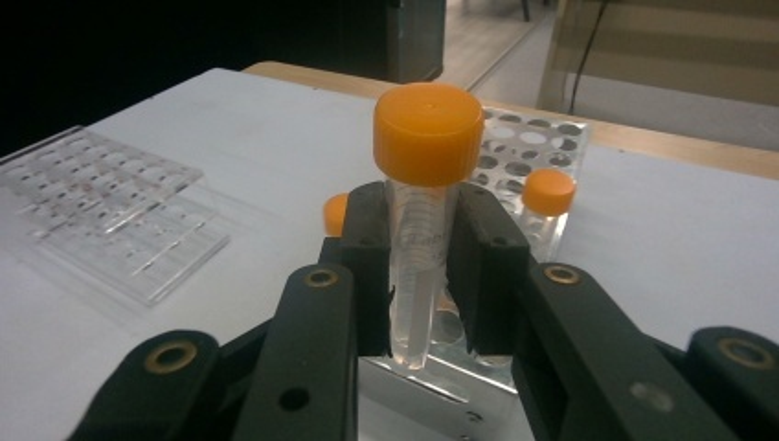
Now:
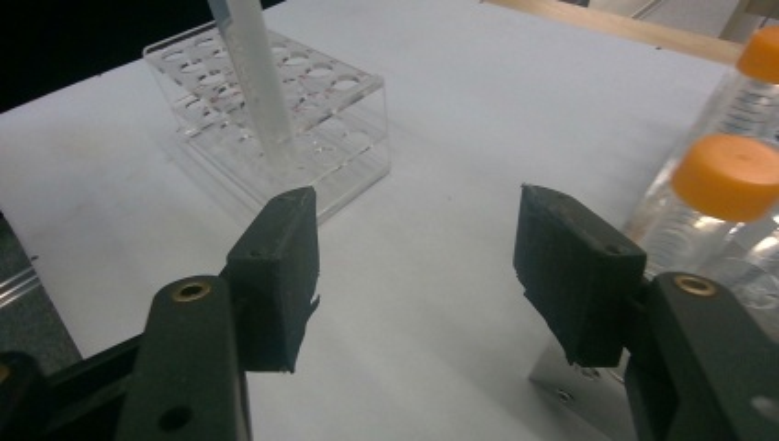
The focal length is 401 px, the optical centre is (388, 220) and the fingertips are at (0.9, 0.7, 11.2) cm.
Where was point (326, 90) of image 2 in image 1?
[154, 185]
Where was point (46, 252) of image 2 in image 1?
out of view
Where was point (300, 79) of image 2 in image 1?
[133, 178]
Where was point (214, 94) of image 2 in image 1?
[54, 200]
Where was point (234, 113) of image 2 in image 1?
[75, 213]
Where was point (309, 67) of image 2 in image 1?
[143, 167]
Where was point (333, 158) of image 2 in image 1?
[174, 237]
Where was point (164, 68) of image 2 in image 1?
[5, 182]
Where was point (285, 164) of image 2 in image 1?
[130, 248]
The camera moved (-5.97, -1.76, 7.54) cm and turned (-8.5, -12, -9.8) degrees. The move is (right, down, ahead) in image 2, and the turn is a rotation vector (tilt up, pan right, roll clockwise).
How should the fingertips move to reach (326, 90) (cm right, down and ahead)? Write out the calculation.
In image 1: (154, 185)
Lens distortion: small
Without the rotation = (154, 185) rotated by (8.5, 12, 9.8) degrees = (264, 99)
Parallax in x = 264 - 326 = -62 px
Pixels from centre = 264 - 388 = -124 px
Depth = (focal length * move right - pixels from centre * move ahead) / parallax = (401 * (-5.97) - (-124) * 7.54) / (-62) = (-2393.97 - (-934.96)) / (-62) = -1459.01 / (-62) = 23.5 cm
Right of the camera = (x - centre x) * depth / focal length = (326 - 388) * 23.5 / 401 = -3.6 cm
Down from the camera = (y - centre y) * depth / focal length = (90 - 220) * 23.5 / 401 = -7.6 cm
From the fingertips = (right, down, depth) - fingertips = (-3.6, -7.6, 23.5) - (0.9, 0.7, 11.2) = (-4.5, -8.3, 12.3) cm
Is that point where the fingertips would close? no
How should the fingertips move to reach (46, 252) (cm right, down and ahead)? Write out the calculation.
In image 1: out of view, so can't triangulate
Depth ~ 25.4 cm
Right of the camera ~ -21.9 cm
Down from the camera ~ 2.1 cm
From the fingertips = (right, down, depth) - fingertips = (-21.9, 2.1, 25.4) - (0.9, 0.7, 11.2) = (-22.8, 1.4, 14.2) cm
Is that point where the fingertips would close? no
